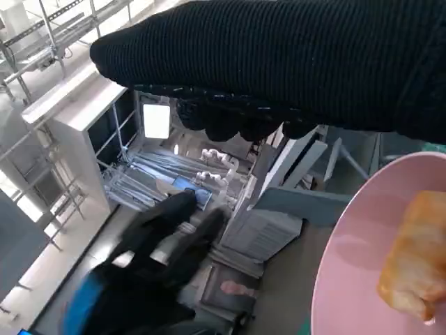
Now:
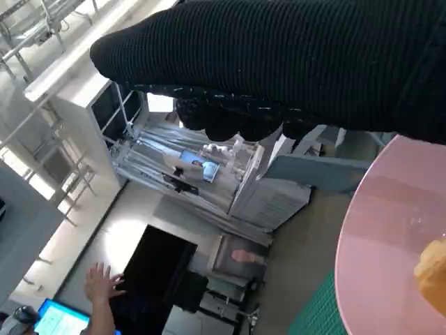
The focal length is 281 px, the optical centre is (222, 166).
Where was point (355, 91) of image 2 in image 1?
on the gripper
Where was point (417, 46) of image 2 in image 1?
on the gripper
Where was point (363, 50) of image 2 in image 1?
on the gripper
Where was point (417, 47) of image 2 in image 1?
on the gripper
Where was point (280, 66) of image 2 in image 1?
on the gripper
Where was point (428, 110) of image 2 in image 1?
on the gripper
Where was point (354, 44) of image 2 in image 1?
on the gripper
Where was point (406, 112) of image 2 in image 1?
on the gripper
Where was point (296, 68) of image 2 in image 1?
on the gripper
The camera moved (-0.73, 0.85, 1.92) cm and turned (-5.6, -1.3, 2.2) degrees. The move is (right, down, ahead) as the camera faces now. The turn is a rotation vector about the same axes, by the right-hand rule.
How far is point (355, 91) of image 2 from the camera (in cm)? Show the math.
Same point in image 1: it moves with the camera, so can't triangulate
Depth ≈ 6.3 cm
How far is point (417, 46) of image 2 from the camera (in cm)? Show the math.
Same point in image 1: it moves with the camera, so can't triangulate
Depth ≈ 5.5 cm
